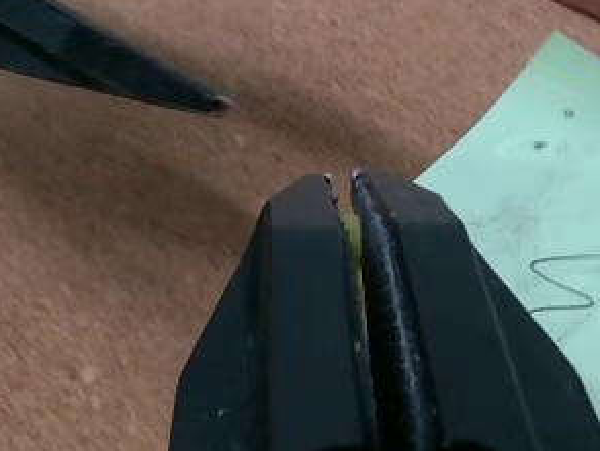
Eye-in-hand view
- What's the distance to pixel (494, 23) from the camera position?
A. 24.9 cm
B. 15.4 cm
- A.
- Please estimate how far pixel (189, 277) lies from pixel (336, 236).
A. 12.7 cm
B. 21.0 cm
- A.
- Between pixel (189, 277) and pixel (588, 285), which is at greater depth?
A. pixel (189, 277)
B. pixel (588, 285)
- A.
